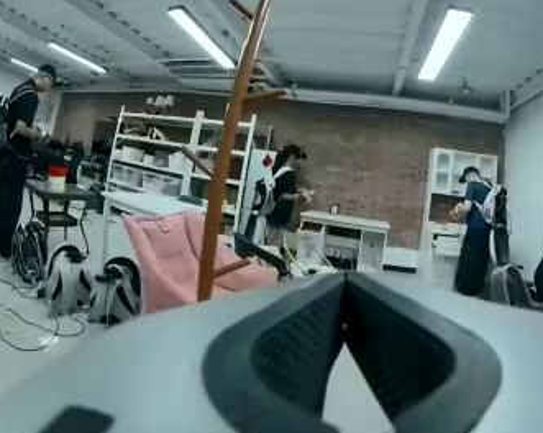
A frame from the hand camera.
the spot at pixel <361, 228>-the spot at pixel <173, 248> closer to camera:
the spot at pixel <173, 248>
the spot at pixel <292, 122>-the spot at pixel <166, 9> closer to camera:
the spot at pixel <166, 9>
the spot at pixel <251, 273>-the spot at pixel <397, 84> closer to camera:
the spot at pixel <251, 273>
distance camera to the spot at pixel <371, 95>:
280 cm
